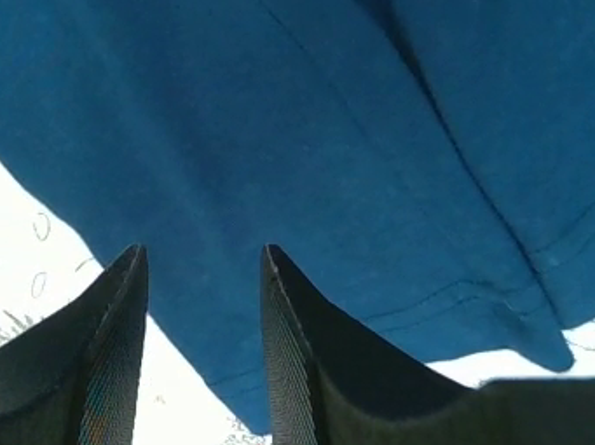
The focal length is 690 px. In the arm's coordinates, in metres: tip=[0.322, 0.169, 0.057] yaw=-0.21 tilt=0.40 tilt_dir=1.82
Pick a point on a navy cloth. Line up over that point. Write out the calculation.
Navy cloth: at (407, 14)
Spot straight below the gripper: (231, 169)
Gap right in the picture ≈ 0.040 m
Gap up in the picture ≈ 0.044 m
Picture right, in the arm's axes = (cos(yaw), sin(yaw)) = (cos(-0.21), sin(-0.21)) = (0.978, -0.208)
Picture up, in the arm's axes = (-sin(yaw), cos(yaw)) = (0.208, 0.978)
Move = gap right × picture right + gap up × picture up = 0.040 × (0.978, -0.208) + 0.044 × (0.208, 0.978) = (0.048, 0.035) m
Target = tip + move = (0.322, 0.169) + (0.048, 0.035) = (0.370, 0.204) m
Distance to move = √(0.048² + 0.035²) = 0.059 m
Lined up before moving (within 0.02 m)? 0.059 ≥ 0.02, so no
